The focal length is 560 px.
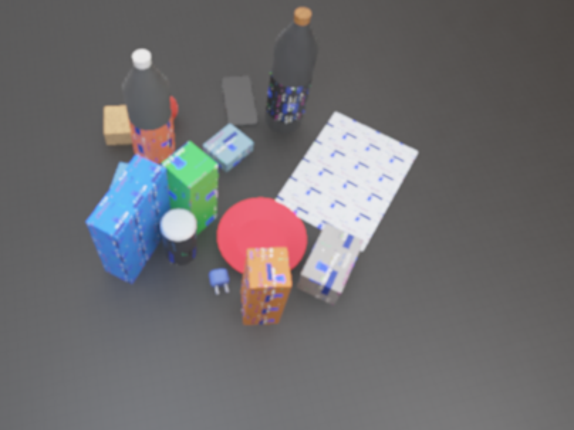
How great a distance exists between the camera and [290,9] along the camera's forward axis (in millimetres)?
1497

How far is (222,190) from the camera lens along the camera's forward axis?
1199 millimetres

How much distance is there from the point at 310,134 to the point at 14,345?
76.9cm

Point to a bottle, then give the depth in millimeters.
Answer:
[149, 109], 1011 millimeters

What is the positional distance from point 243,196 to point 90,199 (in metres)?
0.328

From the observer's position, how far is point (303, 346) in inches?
41.64

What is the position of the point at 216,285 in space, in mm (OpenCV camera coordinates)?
(-138, 138, 1078)

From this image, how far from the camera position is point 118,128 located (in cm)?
119.4

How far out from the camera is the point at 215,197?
108.7cm

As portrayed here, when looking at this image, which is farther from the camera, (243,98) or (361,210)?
(243,98)

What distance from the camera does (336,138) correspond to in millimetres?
1304

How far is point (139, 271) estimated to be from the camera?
42.68 inches

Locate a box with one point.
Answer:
[131,219]

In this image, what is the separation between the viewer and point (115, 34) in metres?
1.383

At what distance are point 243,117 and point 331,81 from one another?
0.823 feet

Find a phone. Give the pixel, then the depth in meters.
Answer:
(239, 101), 1.314 meters

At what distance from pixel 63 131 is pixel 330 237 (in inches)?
25.52

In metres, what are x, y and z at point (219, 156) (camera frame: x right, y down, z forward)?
(-0.148, -0.127, 1.204)
